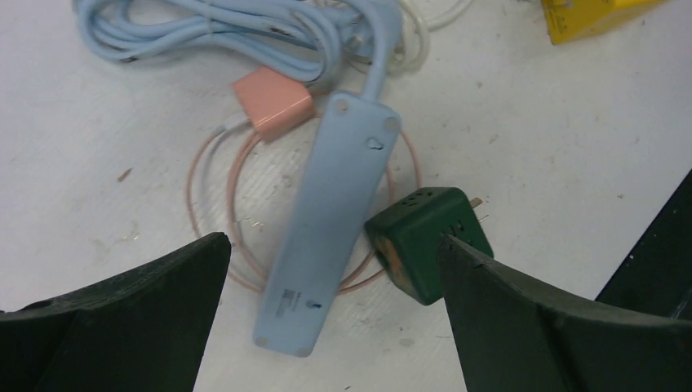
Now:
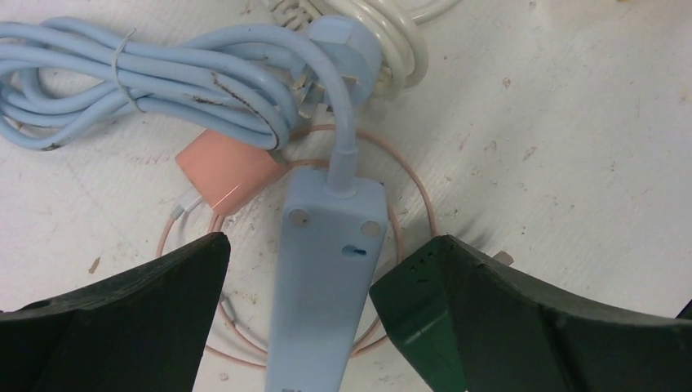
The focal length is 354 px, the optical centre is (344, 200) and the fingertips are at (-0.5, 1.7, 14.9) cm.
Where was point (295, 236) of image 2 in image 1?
[334, 122]
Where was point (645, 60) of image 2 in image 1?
[571, 87]
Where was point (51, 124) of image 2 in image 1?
[128, 47]
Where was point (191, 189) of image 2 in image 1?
[236, 113]
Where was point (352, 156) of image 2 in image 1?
[382, 81]
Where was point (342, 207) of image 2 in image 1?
[372, 105]
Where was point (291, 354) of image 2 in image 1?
[300, 252]
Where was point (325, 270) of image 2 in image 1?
[350, 158]
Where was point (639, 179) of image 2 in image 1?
[570, 171]
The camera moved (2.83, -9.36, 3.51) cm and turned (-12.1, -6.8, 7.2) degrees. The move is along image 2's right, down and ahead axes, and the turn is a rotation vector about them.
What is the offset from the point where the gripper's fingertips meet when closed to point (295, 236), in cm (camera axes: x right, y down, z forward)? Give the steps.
Match in image 1: (334, 122)
Lens distortion: small
With the camera's turn undone = (334, 122) rotated by (12.1, 6.8, -7.2) degrees = (362, 38)
Disparity in y = 38 - 236 = -198 px
Pixels from centre = 38 - 200 = -162 px
Depth = (focal length × move down - pixels from centre × move ahead) / disparity = (354 × (-9.36) - (-162) × 3.51) / (-198) = (-3313.44 - (-568.62)) / (-198) = -2744.82 / (-198) = 13.9 cm
Right of the camera = (x - centre x) × depth / focal length = (295 - 344) × 13.9 / 354 = -1.9 cm
Down from the camera = (y - centre y) × depth / focal length = (236 - 200) × 13.9 / 354 = 1.4 cm
Offset = (right, down, depth) - fingertips = (-1.9, 1.4, 13.9) - (-0.5, 1.7, 14.9) = (-1.4, -0.3, -1.0) cm
If I closed now, would that point be between the fingertips? maybe
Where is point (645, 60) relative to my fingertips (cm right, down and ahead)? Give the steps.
Match in image 1: (571, 87)
Lens distortion: small
With the camera's turn undone = (571, 87) rotated by (12.1, 6.8, -7.2) degrees = (642, -57)
Disparity in y = -57 - 60 = -117 px
Pixels from centre = -57 - 200 = -257 px
Depth = (focal length × move down - pixels from centre × move ahead) / disparity = (354 × (-9.36) - (-257) × 3.51) / (-117) = (-3313.44 - (-902.07)) / (-117) = -2411.37 / (-117) = 20.6 cm
Right of the camera ≈ 17.8 cm
Down from the camera ≈ -8.3 cm
Offset = (right, down, depth) - fingertips = (17.8, -8.3, 20.6) - (-0.5, 1.7, 14.9) = (18.3, -10.0, 5.7) cm
If I closed now, would that point be between the fingertips? no
